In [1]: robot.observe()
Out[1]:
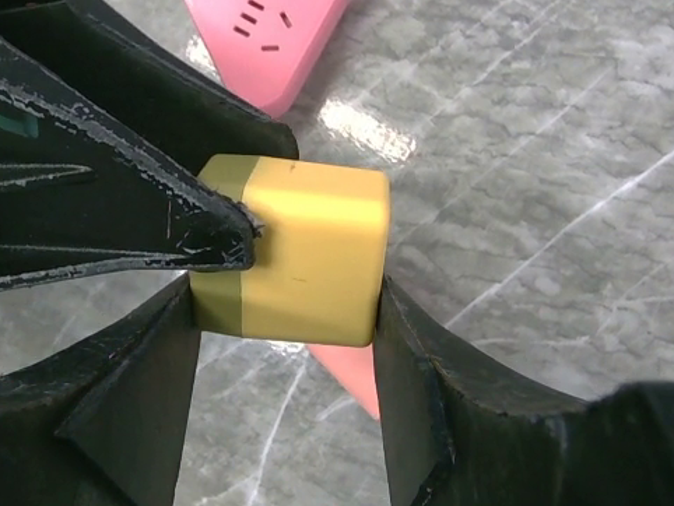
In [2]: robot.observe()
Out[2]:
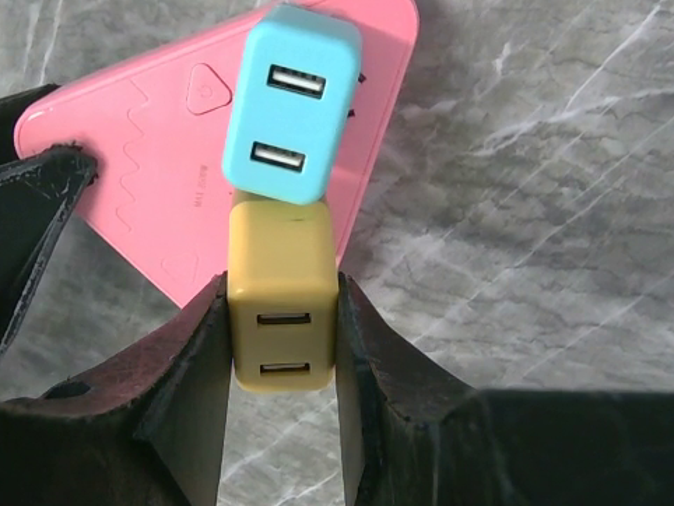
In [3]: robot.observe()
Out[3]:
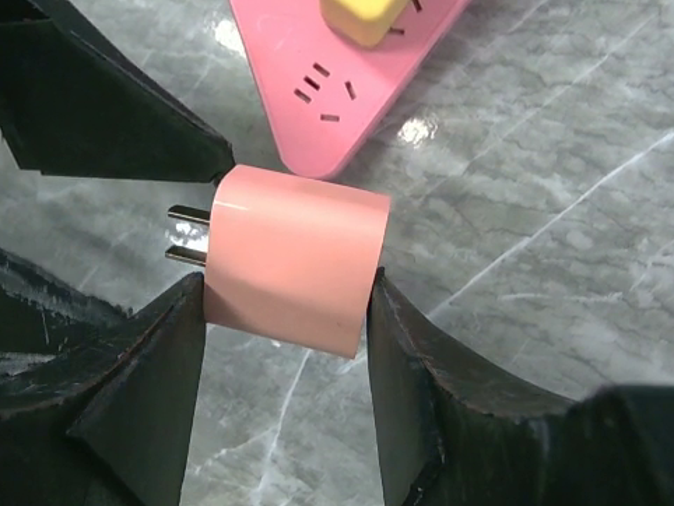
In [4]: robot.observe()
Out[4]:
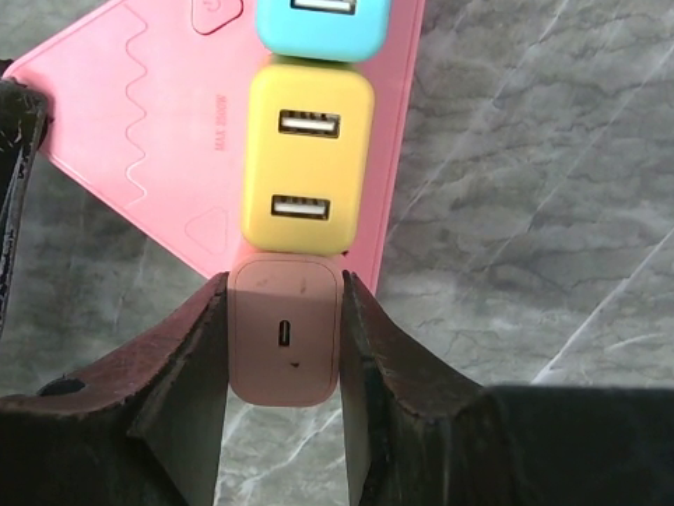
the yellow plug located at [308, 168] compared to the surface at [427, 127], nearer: yellow plug located at [308, 168]
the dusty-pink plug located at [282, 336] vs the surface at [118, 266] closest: dusty-pink plug located at [282, 336]
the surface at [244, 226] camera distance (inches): 5.4
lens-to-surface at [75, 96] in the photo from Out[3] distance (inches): 6.1
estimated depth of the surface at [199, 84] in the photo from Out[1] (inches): 5.0
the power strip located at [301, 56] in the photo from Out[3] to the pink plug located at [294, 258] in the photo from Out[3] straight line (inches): 4.5
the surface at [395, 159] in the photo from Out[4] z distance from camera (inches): 6.2
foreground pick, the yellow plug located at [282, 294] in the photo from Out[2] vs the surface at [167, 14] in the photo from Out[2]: yellow plug located at [282, 294] in the photo from Out[2]
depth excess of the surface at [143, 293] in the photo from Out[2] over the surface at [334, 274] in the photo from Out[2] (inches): 5.7
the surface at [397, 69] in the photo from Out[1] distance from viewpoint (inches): 9.7
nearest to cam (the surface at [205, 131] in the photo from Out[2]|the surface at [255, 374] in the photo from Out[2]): surface at [255, 374] in the photo from Out[2]
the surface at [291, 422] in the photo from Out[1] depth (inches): 10.1
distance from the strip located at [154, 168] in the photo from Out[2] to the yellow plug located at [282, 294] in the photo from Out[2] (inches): 3.0
